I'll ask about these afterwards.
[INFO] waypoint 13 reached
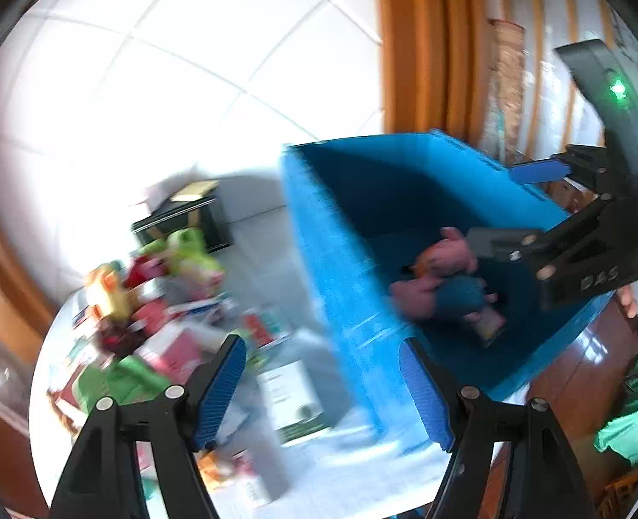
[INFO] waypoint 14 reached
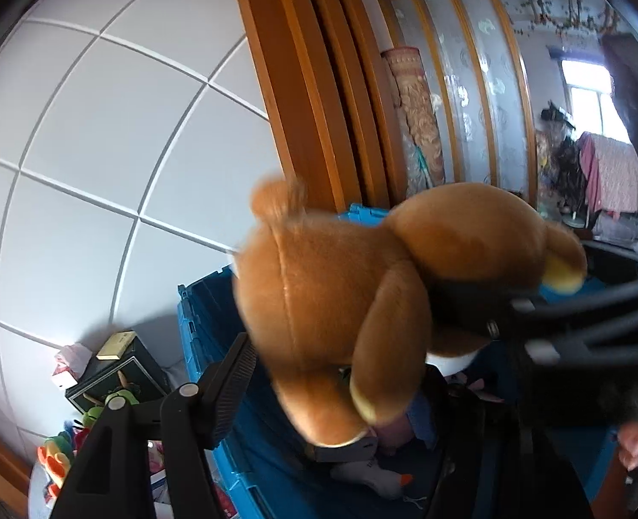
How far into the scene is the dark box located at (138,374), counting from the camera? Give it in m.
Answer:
roughly 0.490m
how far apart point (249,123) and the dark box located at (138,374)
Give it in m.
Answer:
roughly 0.762m
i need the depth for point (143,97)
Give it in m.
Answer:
roughly 0.476m
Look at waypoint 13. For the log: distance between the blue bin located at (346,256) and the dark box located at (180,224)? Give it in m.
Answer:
roughly 0.599m
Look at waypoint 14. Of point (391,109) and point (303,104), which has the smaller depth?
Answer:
point (303,104)
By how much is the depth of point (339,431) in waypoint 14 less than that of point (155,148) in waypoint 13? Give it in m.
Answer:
0.557m
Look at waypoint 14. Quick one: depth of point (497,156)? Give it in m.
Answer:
roughly 1.016m
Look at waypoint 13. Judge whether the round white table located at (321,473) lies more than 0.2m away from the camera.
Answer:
yes
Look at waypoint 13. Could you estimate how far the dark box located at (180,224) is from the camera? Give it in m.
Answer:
roughly 0.668m
